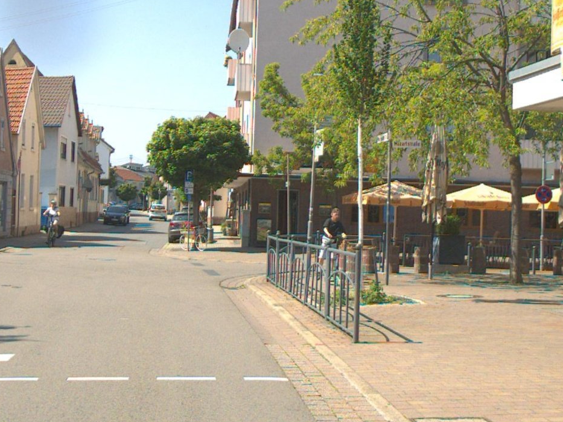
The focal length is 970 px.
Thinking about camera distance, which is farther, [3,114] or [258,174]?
[3,114]

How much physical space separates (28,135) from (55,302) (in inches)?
1286

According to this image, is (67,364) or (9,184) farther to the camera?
(9,184)

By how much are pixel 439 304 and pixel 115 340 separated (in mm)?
5727

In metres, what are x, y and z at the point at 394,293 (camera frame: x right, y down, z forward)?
(1.90, 1.32, 16.61)

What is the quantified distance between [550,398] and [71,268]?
683 inches

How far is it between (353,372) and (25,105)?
3850 centimetres

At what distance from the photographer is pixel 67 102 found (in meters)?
59.7

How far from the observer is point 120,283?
1963 centimetres

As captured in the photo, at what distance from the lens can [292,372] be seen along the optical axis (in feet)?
28.9

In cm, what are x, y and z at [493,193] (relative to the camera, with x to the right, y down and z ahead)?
(733, -59, 3446)

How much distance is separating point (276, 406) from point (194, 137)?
30.7m

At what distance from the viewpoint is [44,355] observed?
9613 millimetres

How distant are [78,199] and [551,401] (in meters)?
61.0

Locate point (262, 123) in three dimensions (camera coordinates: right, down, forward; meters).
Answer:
(-0.81, -3.47, 40.53)

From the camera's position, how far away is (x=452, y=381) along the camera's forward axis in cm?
835

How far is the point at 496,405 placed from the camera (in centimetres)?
734

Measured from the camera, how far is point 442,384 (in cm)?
820

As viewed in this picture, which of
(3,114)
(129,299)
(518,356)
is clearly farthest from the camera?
(3,114)

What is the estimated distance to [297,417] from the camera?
6.91 m

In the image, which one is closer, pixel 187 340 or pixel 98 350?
pixel 98 350

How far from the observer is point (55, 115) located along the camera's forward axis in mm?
56699

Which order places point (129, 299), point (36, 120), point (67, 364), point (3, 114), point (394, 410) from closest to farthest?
point (394, 410)
point (67, 364)
point (129, 299)
point (3, 114)
point (36, 120)
